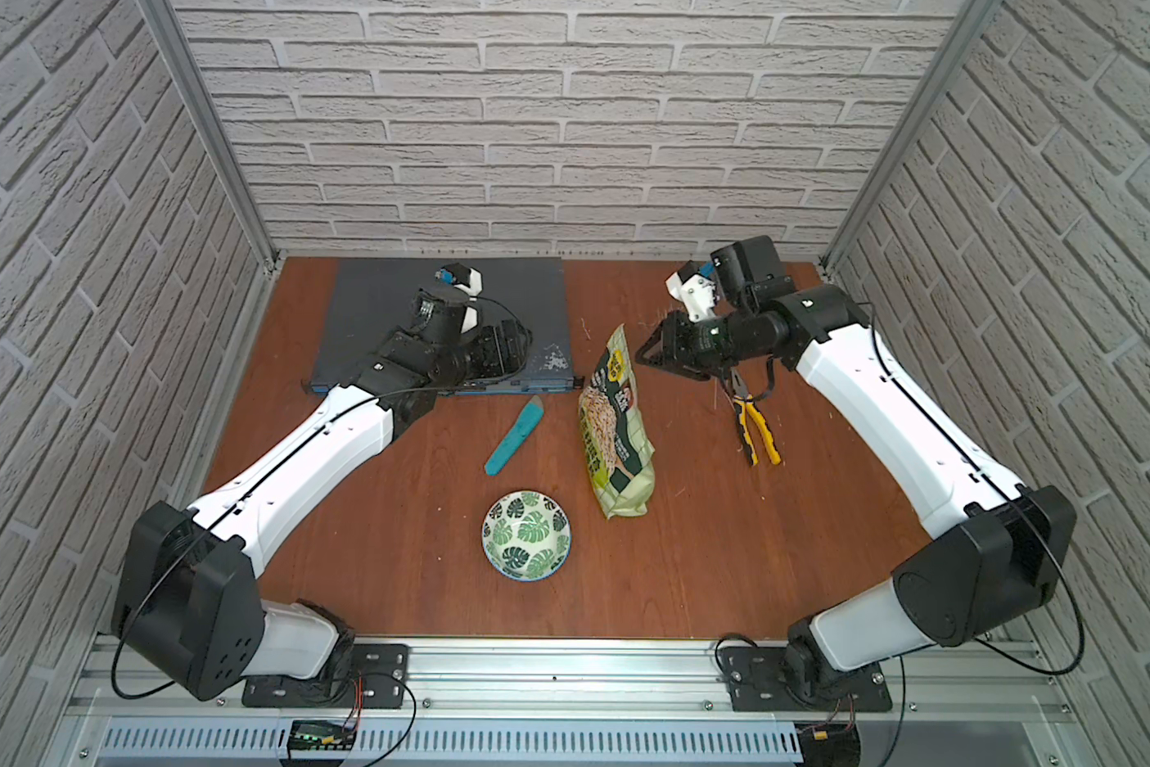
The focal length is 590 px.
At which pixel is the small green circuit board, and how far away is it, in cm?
(316, 736), 73.0 cm
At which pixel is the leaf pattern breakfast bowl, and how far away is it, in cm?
(525, 534), 86.2 cm
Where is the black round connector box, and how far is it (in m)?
(832, 751), 0.713 m
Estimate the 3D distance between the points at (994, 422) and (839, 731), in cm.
46.8
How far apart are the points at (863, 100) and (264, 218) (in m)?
1.126
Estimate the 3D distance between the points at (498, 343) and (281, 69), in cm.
61.0
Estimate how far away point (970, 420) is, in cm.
88.8
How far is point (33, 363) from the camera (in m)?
0.668
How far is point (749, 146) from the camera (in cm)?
106.7
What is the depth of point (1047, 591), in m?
0.453
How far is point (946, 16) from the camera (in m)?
0.890
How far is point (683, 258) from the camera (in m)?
1.249
